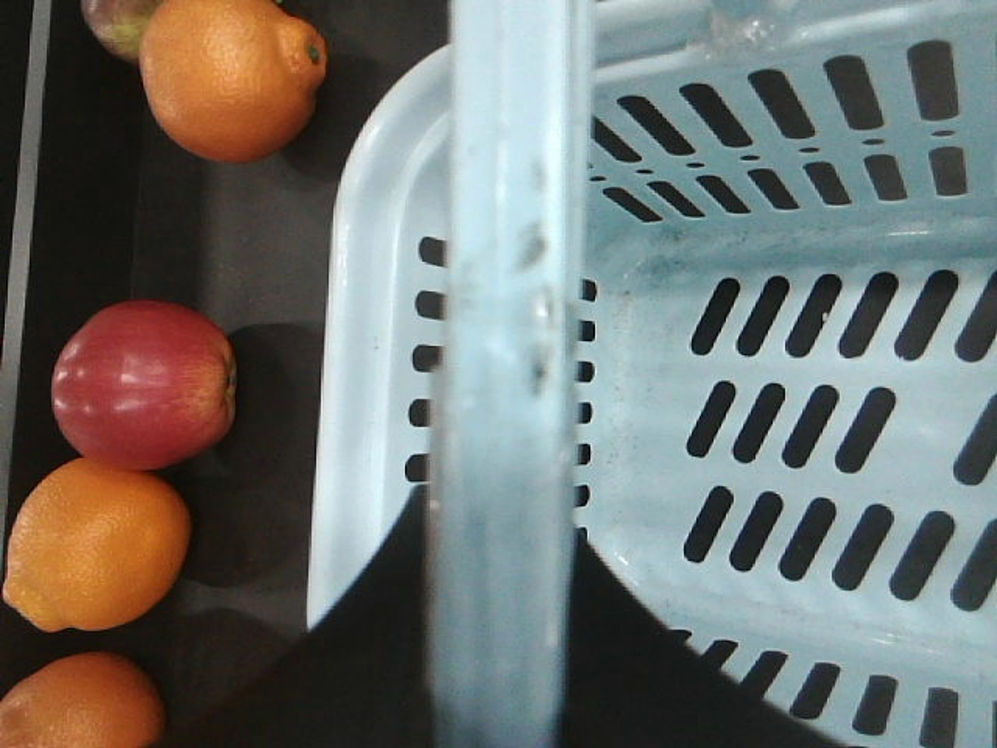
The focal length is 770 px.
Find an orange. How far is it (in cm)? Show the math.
Position in the image: (98, 533)
Endpoints: (78, 627), (116, 469)
Size in the image = √((116 − 78)² + (627 − 469)²) = 163 px
Actual size ≈ 8.3 cm
Depth = focal length × actual size / size in the image = 770 × 8.3 / 163 = 39.2 cm
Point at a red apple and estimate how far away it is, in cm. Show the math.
Position in the image: (144, 377)
Endpoints: (143, 301), (143, 468)
Size in the image = 468 − 301 = 167 px
Actual size ≈ 8.8 cm
Depth = focal length × actual size / size in the image = 770 × 8.8 / 167 = 40.6 cm
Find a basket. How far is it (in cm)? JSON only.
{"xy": [787, 390], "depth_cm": 28.5}
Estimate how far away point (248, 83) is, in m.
0.39
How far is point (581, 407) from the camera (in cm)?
30.3
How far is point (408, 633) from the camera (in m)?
0.08
